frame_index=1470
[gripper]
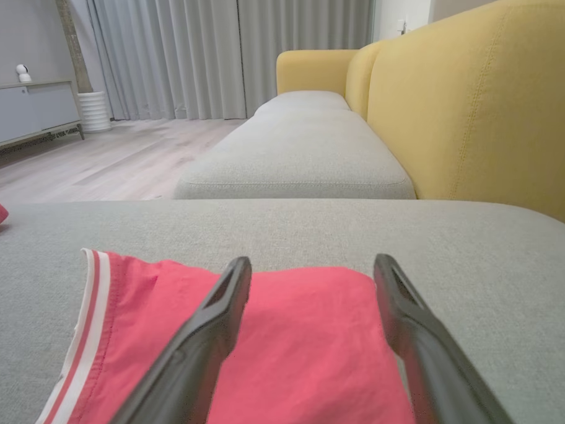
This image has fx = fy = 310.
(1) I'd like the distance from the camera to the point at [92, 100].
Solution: About 3.18 m.
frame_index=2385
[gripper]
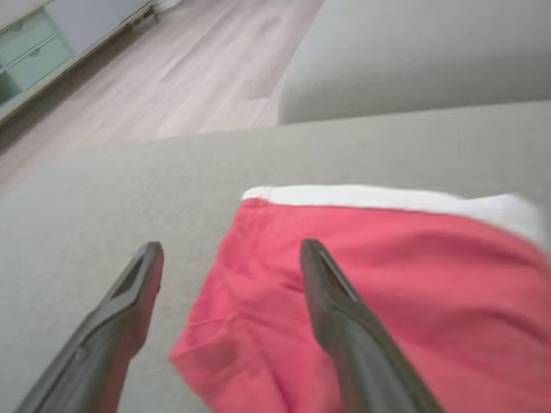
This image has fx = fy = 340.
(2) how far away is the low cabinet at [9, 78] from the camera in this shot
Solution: About 1.74 m.
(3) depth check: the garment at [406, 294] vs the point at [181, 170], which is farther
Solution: The point at [181, 170].
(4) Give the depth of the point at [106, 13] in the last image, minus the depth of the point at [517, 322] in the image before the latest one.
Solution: 2.11 m.
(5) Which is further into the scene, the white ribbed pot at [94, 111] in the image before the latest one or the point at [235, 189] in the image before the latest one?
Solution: The white ribbed pot at [94, 111] in the image before the latest one.
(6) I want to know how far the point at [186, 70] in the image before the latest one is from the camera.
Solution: About 3.74 m.
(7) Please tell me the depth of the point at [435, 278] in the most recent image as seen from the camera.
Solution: About 0.15 m.
